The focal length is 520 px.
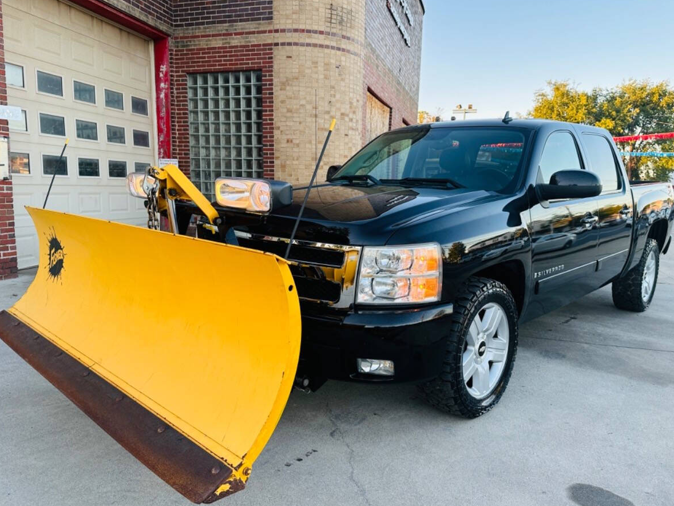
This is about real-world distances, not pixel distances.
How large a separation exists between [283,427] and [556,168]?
2.73m

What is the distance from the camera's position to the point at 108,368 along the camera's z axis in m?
2.71

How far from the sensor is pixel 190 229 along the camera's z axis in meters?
4.03

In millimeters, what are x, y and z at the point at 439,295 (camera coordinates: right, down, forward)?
(535, 222, 2687)

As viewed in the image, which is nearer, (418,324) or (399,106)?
(418,324)

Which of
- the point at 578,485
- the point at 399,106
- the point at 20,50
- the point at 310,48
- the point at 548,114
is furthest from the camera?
the point at 548,114

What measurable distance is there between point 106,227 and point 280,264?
4.81 feet

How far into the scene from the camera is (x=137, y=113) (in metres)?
9.09

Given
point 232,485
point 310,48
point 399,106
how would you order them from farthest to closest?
1. point 399,106
2. point 310,48
3. point 232,485

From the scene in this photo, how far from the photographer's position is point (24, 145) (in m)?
6.91

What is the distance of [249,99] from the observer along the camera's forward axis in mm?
9600

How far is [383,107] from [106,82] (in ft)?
24.2

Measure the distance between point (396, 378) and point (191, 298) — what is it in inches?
43.3

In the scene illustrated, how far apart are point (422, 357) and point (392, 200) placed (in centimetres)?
97

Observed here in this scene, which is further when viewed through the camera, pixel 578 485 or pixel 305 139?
pixel 305 139

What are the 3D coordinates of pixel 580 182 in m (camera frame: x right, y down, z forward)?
(1.63, -0.47, 3.46)

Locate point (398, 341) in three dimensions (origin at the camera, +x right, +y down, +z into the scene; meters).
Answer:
(0.30, 0.44, 2.55)

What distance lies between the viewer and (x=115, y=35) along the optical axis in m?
8.44

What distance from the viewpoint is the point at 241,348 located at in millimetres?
2234

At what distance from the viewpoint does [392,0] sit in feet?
42.9

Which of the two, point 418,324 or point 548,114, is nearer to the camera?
point 418,324

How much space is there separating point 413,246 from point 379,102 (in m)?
11.0

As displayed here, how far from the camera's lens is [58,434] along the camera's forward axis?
285 cm
